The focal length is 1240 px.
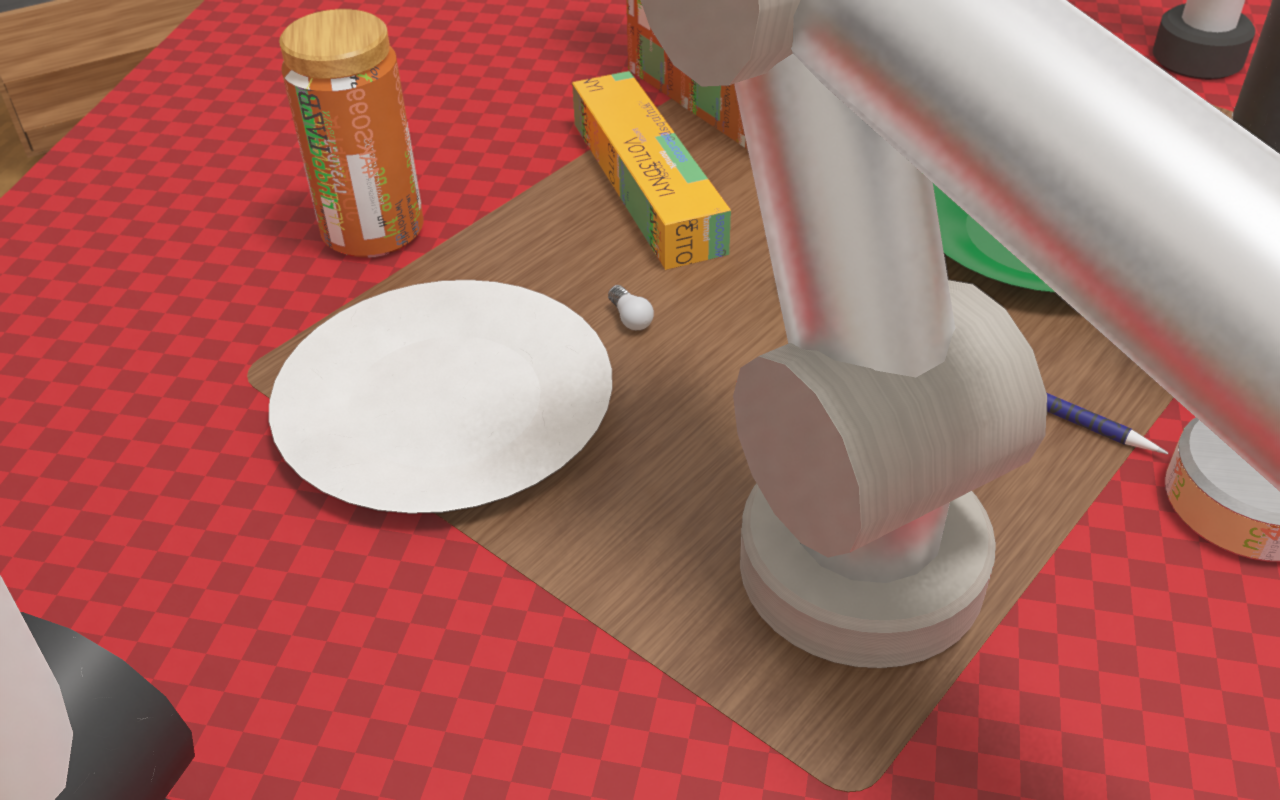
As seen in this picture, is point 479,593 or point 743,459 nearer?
point 479,593

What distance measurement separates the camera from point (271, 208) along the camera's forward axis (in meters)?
0.87

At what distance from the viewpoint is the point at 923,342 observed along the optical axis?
50.6 cm

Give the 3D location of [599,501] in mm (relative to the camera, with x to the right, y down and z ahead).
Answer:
(-22, 54, 663)

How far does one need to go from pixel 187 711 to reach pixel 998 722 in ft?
1.22

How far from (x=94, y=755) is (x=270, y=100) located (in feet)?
2.29

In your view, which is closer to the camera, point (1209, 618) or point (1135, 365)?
point (1209, 618)

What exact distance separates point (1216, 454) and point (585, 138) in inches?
19.52

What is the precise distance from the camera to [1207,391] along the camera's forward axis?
0.35m

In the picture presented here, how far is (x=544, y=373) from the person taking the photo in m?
0.73

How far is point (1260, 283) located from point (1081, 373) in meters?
0.41

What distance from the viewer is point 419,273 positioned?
31.97 inches

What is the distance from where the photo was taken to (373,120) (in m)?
0.76

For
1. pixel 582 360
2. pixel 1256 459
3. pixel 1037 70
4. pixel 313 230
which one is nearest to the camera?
pixel 1256 459

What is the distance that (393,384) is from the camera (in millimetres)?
728

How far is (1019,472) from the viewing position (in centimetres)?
67.2

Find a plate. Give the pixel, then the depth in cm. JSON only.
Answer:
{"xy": [440, 396], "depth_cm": 71.9}

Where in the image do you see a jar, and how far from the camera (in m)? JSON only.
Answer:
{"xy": [352, 131], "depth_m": 0.756}

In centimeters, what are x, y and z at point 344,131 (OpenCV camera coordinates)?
(-18.0, -16.4, 75.5)
